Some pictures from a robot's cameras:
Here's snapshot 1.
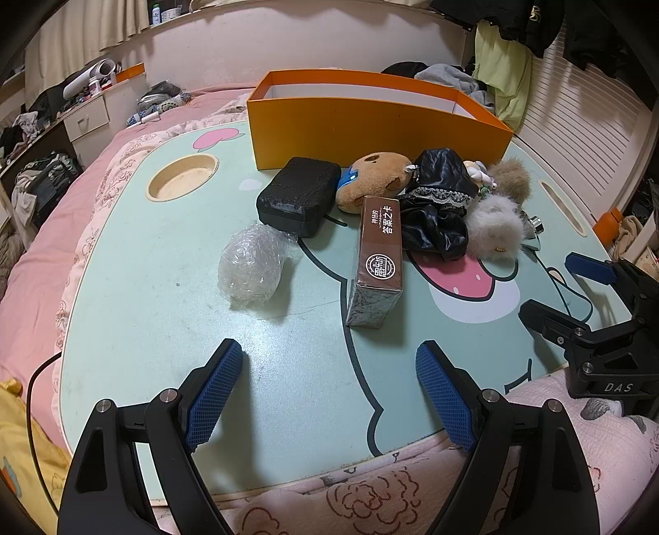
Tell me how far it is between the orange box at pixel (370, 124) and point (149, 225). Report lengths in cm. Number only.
19.4
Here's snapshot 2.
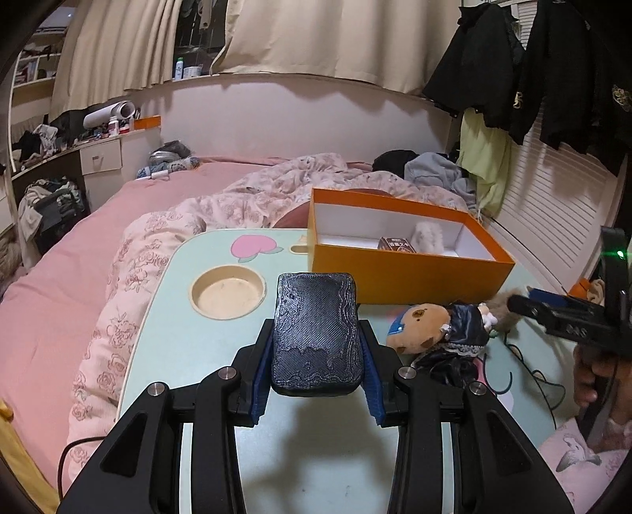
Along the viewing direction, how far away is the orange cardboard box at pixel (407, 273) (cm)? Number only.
21.0
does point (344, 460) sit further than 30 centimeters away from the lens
no
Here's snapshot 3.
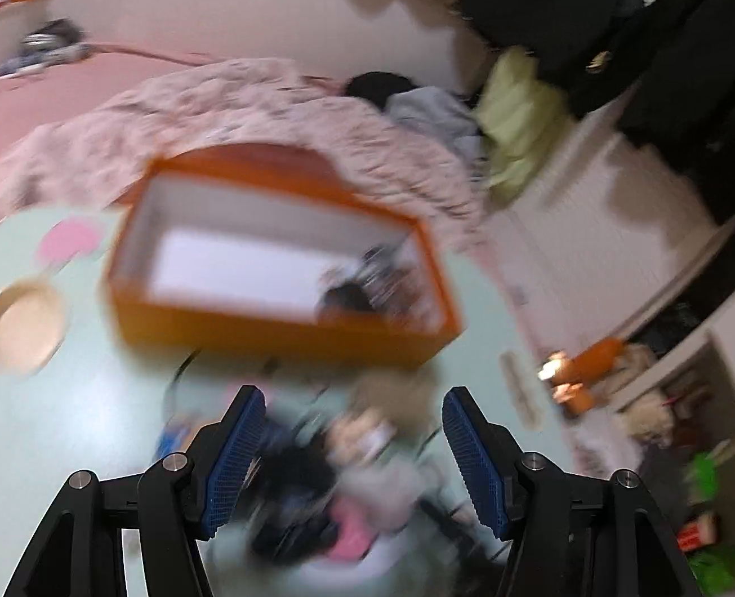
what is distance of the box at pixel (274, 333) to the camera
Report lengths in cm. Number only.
20.1
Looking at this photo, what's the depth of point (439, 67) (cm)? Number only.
118.8
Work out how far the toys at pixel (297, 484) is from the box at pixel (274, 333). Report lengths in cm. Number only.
8.9
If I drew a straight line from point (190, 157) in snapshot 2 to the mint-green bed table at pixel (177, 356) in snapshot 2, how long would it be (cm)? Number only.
139.2
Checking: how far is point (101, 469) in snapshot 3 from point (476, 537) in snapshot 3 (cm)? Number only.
27.2
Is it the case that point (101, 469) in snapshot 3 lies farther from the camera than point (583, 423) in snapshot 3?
no
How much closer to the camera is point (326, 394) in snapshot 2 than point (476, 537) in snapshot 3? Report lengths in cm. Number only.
13.0
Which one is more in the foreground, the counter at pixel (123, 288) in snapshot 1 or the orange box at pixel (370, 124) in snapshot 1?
counter
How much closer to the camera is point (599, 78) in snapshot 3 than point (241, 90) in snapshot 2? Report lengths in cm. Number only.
54.8
